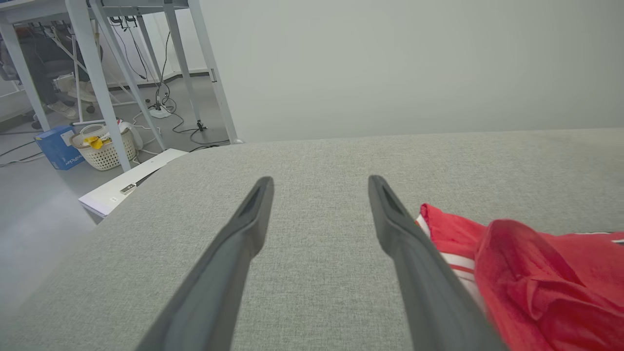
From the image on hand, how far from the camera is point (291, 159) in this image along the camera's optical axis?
1.150ft

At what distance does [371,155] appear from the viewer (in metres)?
0.342

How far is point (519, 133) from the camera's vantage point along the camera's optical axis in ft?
1.235

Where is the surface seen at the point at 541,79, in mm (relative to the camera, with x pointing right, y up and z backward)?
(508, 194, -501)

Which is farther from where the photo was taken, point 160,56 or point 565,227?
point 160,56

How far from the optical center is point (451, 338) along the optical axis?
51 millimetres

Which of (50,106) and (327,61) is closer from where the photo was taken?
(327,61)

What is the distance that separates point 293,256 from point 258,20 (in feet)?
1.666

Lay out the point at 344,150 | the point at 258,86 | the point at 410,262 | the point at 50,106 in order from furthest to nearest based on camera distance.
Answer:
the point at 50,106, the point at 258,86, the point at 344,150, the point at 410,262

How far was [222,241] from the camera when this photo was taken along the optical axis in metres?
0.074

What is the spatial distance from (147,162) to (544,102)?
3.663 ft

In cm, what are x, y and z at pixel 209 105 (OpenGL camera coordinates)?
(-74.2, 45.4, -173.0)

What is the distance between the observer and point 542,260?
0.448 ft

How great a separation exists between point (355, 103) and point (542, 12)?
1.326ft

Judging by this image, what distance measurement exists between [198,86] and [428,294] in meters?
2.593

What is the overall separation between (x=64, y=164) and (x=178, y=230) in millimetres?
1323

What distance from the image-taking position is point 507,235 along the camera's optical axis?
14.5cm

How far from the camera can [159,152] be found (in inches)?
45.02

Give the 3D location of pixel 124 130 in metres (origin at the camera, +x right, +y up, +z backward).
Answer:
(-0.862, 0.170, -1.073)

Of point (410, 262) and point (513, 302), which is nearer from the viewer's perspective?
point (410, 262)

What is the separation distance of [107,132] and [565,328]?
4.757 ft

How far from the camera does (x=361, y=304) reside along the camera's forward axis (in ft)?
0.566

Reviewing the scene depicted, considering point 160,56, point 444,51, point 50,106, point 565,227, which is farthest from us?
point 160,56
